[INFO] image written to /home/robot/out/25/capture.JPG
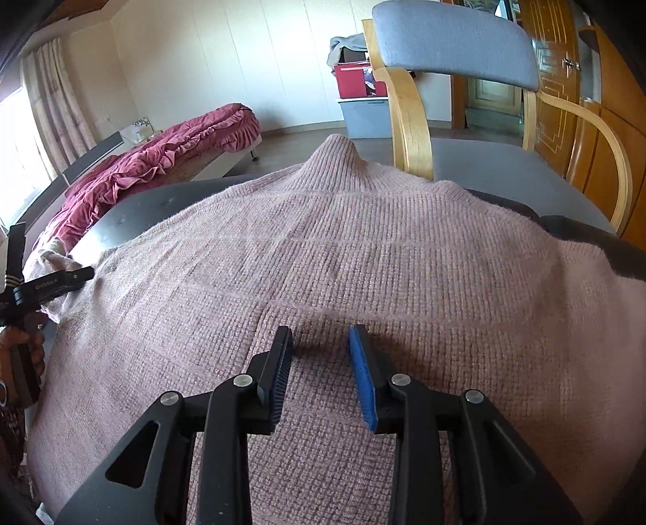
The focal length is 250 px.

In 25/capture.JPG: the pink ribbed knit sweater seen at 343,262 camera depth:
17 cm
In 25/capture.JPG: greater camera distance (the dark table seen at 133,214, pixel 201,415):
The dark table seen at 133,214
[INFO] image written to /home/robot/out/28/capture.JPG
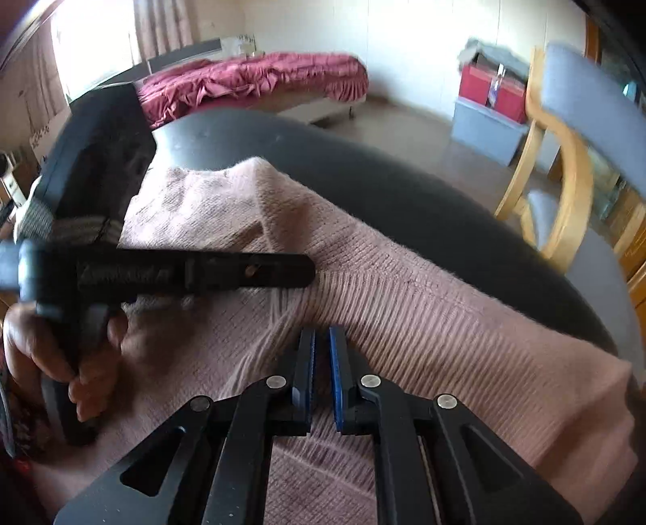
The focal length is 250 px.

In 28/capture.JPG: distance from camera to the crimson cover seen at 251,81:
83 cm
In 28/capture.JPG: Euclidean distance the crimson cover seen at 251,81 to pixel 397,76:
162 cm
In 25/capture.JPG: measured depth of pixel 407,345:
12 cm
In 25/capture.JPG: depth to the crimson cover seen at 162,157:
96 cm
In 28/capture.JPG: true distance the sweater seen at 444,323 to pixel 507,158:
196 cm
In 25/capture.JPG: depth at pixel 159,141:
116 cm
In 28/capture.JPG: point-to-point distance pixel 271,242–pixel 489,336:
16 cm
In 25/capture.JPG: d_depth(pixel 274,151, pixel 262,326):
175 cm
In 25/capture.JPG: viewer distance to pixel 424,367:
11 cm
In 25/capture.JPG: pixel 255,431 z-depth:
7 cm
